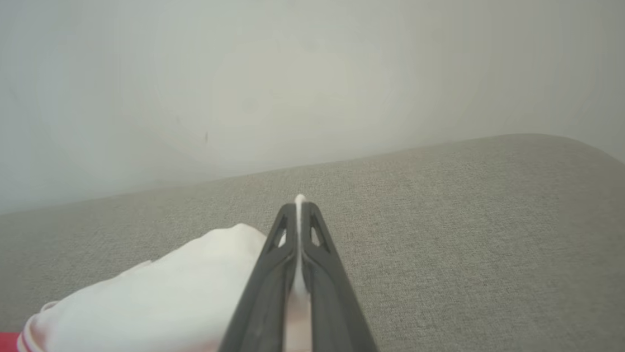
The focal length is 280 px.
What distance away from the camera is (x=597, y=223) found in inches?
7.45

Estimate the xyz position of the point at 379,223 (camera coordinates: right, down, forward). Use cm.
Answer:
(5.5, 3.8, 21.9)

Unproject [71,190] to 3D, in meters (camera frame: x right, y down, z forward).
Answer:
(-0.440, 0.025, 0.484)

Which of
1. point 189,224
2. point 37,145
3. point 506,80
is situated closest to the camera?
point 189,224

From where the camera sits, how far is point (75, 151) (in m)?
0.45

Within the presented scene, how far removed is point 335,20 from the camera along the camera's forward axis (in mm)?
358

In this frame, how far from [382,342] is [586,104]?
49.3 centimetres

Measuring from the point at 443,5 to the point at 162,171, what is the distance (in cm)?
47.4

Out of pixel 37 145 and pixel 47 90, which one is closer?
pixel 47 90

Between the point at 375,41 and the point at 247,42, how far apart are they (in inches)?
6.52

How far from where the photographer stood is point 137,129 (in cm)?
42.9

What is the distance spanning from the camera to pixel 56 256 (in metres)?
0.25

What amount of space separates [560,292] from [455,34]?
1.085 ft

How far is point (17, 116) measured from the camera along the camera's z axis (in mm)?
415

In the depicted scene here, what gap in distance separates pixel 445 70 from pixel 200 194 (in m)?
0.36

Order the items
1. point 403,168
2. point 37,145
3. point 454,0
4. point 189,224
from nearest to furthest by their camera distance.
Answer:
point 189,224 < point 403,168 < point 454,0 < point 37,145

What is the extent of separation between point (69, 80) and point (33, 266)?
0.28 meters

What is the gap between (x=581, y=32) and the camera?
0.36 metres

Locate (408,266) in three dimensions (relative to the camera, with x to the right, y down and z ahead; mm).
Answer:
(65, 61, 179)

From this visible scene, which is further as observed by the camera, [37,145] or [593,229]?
[37,145]

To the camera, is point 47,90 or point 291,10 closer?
point 291,10

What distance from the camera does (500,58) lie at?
377 millimetres

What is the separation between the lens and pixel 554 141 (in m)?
0.30
